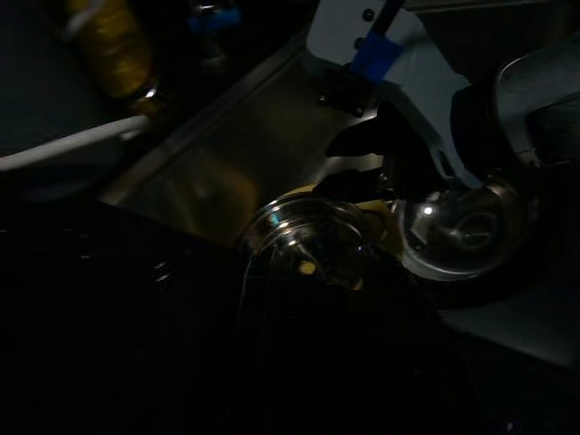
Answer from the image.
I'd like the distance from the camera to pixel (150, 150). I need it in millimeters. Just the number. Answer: 403
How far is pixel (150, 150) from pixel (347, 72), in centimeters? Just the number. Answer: 28.5
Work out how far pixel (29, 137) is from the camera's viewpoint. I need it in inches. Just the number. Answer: 11.8
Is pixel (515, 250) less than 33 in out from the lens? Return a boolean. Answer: true
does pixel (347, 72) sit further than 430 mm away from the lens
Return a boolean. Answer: false
